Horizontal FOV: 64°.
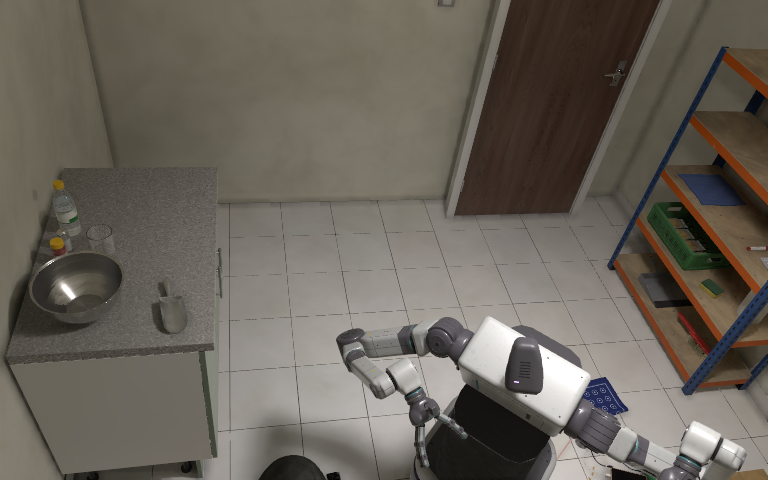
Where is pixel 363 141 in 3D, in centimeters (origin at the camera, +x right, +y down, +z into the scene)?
(-11.8, -56.6, 356.0)

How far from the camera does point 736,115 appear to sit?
3001 mm

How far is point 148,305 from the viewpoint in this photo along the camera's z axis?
1.980 meters

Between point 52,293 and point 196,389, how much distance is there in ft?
1.771

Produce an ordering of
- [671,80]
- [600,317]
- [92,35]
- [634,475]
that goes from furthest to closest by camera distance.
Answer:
[671,80] → [600,317] → [92,35] → [634,475]

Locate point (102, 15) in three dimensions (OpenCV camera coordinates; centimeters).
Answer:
(-128.2, -102.3, 282.2)

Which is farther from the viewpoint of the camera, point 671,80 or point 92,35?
point 671,80

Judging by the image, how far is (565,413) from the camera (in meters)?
1.722

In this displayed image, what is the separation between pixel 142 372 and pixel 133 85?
171.1 cm

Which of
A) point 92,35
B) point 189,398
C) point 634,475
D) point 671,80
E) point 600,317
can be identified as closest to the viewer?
point 189,398

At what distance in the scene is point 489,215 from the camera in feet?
12.846

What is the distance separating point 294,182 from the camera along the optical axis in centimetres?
367.5

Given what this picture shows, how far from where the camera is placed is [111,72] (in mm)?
3013

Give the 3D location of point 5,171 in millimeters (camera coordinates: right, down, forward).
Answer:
(-1135, -205, 1857)

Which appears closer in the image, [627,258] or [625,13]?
[625,13]

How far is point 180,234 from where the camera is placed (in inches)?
87.78

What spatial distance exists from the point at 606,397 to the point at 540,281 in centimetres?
77.4

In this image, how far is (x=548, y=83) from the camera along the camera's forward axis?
330.2 cm

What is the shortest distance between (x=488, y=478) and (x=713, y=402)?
1.600 metres

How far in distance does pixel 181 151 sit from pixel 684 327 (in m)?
2.859

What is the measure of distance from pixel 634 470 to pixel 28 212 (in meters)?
2.623

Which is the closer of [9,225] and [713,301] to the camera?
[9,225]

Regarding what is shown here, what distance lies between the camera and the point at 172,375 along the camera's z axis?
6.500 ft
